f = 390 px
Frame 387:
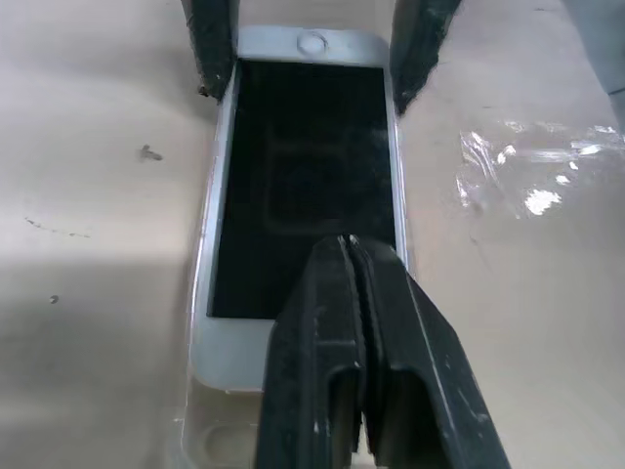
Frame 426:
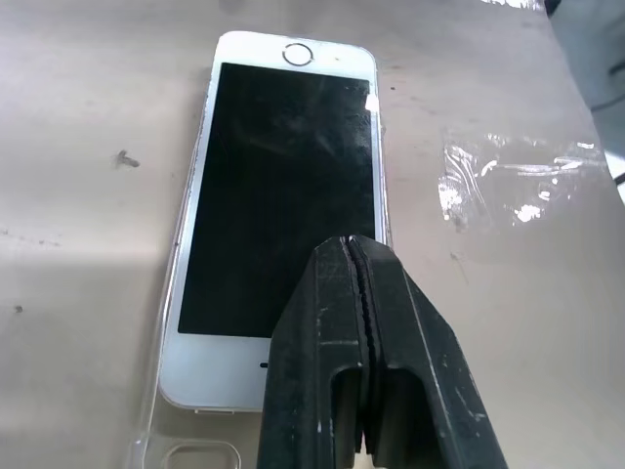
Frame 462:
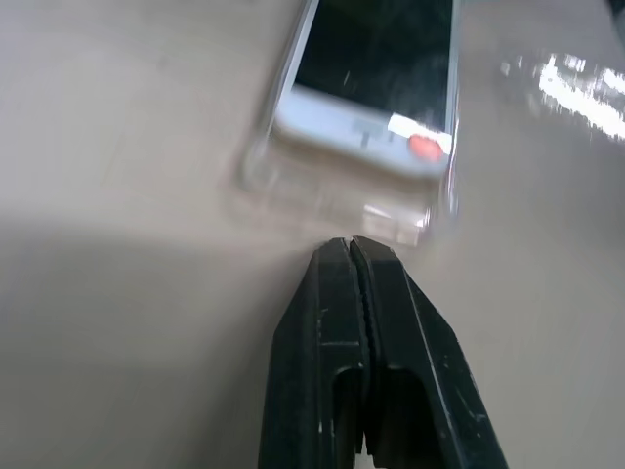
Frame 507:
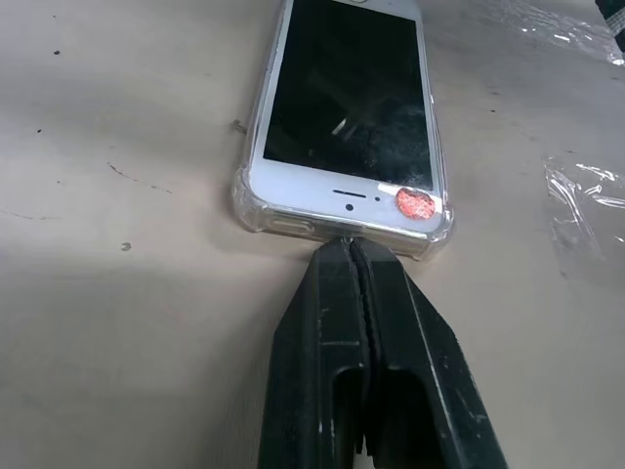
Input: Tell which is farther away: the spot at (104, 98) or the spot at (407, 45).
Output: the spot at (407, 45)
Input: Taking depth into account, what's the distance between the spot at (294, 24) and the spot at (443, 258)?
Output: ~10 centimeters
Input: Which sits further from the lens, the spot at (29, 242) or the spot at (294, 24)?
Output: the spot at (294, 24)
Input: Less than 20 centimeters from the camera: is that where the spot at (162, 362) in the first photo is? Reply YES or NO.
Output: YES
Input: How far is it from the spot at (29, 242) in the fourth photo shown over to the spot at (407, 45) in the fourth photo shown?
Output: ~14 centimeters
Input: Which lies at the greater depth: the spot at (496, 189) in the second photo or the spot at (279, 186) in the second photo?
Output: the spot at (496, 189) in the second photo
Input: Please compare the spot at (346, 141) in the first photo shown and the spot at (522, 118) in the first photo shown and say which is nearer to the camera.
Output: the spot at (346, 141) in the first photo shown
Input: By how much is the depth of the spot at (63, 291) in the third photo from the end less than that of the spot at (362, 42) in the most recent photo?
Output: 4 centimeters
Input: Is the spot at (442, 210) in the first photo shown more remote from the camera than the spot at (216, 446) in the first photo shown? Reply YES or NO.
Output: YES
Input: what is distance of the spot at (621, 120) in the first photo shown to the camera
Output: ~15 centimeters
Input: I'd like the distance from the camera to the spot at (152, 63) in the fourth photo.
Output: ~13 centimeters
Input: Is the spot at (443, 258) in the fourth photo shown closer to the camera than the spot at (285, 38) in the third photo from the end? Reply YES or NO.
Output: YES
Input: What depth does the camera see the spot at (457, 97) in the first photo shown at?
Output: ~15 centimeters
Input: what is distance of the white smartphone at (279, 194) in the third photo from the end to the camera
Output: ~11 centimeters
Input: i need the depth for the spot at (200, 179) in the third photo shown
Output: ~10 centimeters
